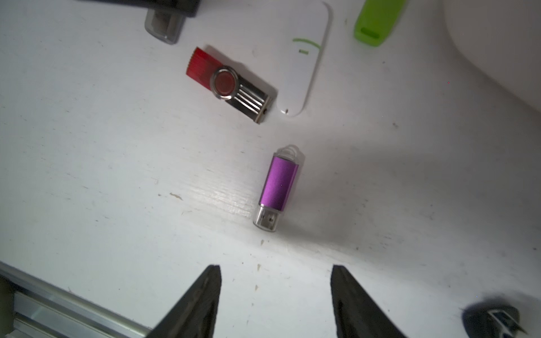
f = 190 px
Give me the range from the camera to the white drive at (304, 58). 0.110 meters.
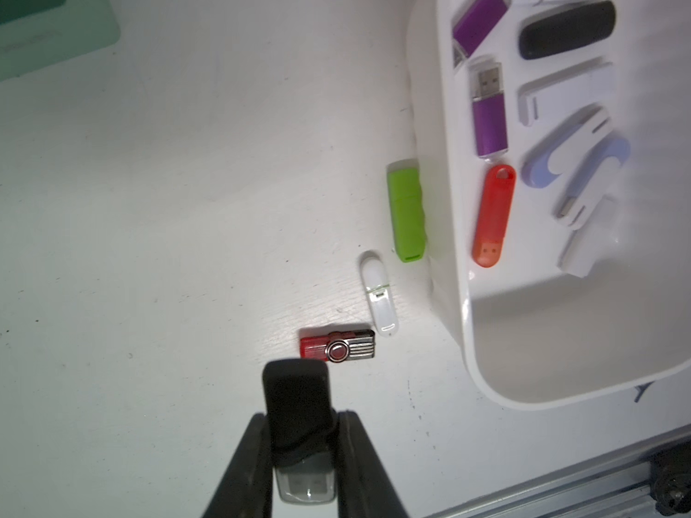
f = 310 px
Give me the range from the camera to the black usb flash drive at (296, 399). 0.082 meters.
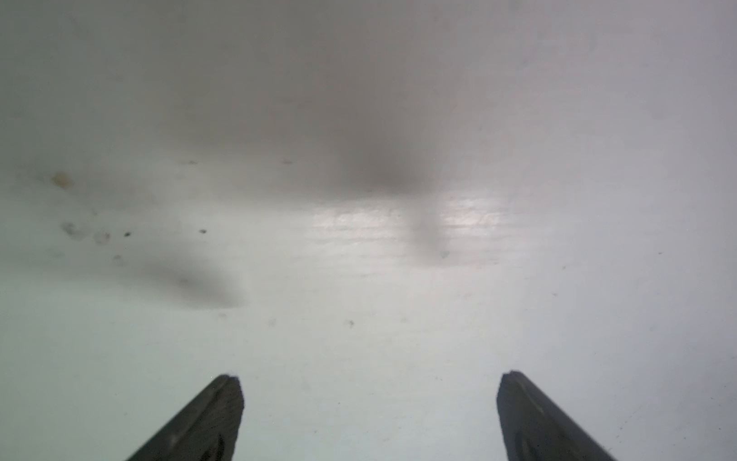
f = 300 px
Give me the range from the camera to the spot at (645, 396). 0.190 meters.
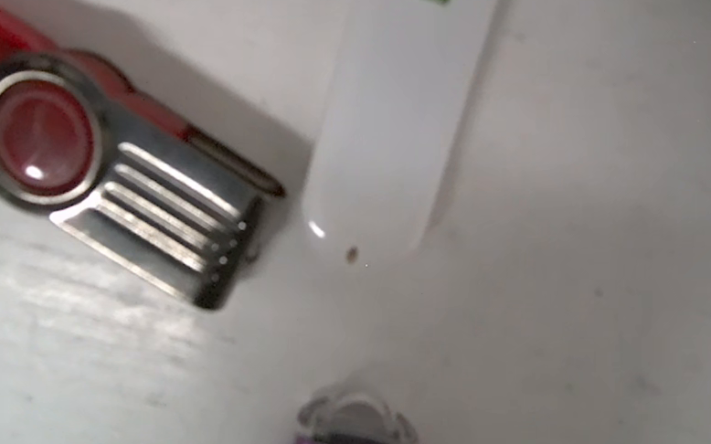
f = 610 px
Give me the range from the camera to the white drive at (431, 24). 0.075 meters.
